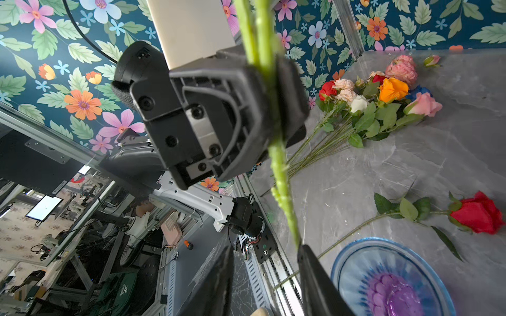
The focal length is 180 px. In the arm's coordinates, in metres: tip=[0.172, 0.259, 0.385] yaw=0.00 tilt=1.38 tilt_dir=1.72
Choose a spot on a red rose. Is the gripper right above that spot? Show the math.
Red rose: pixel (473, 213)
Where the gripper would land: below the image
Offset right in the image ~ 0.175 m
Offset up in the image ~ 0.112 m
Image right, in the arm's axes = (cos(yaw), sin(yaw)) = (cos(0.00), sin(0.00)) = (1.000, 0.000)
Image up, in the arm's axes = (-sin(yaw), cos(yaw)) = (0.000, 1.000)
Move = offset right * image right + offset up * image up = 0.175 * (1.000, 0.000) + 0.112 * (0.000, 1.000) = (0.175, 0.112) m
New position = tip + move = (0.172, 0.259) + (0.175, 0.112) = (0.347, 0.371) m
Distance to move = sqrt(0.175**2 + 0.112**2) = 0.208 m
Lined up (within 0.02 m)? 0.208 >= 0.02, so no
